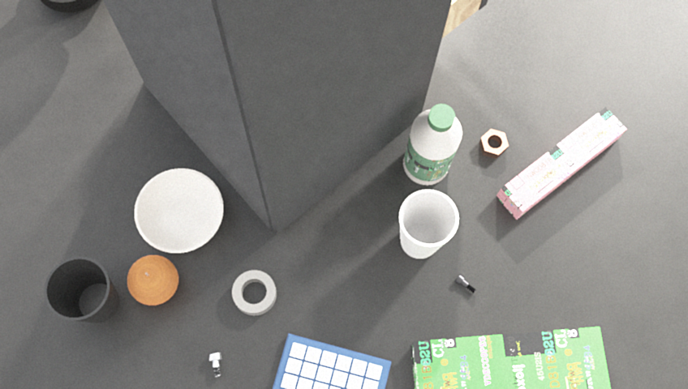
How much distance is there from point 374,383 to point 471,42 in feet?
1.608

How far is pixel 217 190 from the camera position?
1.018 m

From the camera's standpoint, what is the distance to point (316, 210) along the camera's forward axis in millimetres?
1044

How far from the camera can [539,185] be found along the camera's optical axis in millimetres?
1024

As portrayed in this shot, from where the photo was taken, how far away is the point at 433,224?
102.0 centimetres

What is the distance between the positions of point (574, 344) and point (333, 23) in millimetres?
537

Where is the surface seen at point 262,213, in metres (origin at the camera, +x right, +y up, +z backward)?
(-0.101, -0.024, -0.992)

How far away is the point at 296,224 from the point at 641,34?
1.828 feet

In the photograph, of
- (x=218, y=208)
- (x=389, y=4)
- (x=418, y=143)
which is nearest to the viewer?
(x=389, y=4)

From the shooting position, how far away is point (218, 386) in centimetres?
97.4

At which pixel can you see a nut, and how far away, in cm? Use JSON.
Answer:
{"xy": [496, 137], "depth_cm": 106.9}

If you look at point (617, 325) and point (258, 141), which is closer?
point (258, 141)

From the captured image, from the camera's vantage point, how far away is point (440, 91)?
110.0 centimetres

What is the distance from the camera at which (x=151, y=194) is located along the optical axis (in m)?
1.028

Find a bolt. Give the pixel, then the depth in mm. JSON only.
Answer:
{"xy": [216, 362], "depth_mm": 971}

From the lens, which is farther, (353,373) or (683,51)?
(683,51)

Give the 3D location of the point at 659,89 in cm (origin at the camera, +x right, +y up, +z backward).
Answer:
(43.4, 14.5, -110.7)

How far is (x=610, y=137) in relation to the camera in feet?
3.431

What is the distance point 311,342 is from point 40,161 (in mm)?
432
